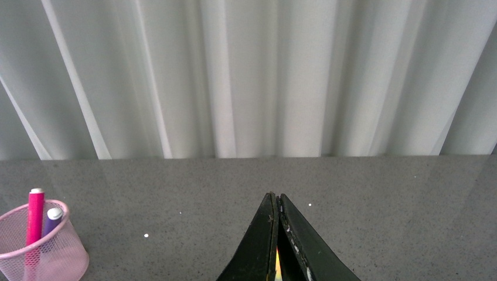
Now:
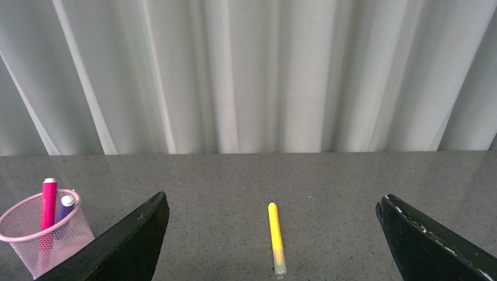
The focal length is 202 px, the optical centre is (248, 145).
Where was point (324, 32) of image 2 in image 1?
[324, 34]
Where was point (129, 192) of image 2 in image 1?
[123, 199]
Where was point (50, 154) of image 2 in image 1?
[41, 158]
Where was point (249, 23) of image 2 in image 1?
[247, 24]
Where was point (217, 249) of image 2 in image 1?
[213, 261]
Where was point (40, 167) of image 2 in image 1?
[30, 172]
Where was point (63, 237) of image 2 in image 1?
[51, 249]
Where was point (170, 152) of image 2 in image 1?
[166, 157]
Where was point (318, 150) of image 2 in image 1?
[318, 155]
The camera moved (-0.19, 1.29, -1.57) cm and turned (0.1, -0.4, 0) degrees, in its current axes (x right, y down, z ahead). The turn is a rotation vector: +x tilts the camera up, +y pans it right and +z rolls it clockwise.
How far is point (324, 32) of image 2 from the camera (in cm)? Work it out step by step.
Match in image 1: (324, 34)
Lens distortion: small
With the camera's turn undone = (324, 34) rotated by (-0.1, 0.4, 0) degrees = (326, 34)
Disparity in x = 326 - 324 = 2 px, too small to triangulate
Estimated depth ≈ 43.3 cm
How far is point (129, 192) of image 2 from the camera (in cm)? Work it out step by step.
Match in image 1: (123, 199)
Lens distortion: small
With the camera's turn undone = (123, 199) rotated by (-0.1, 0.4, 0) degrees = (125, 199)
Disparity in y = 199 - 192 = 7 px, too small to triangulate
Estimated depth ≈ 46.0 cm
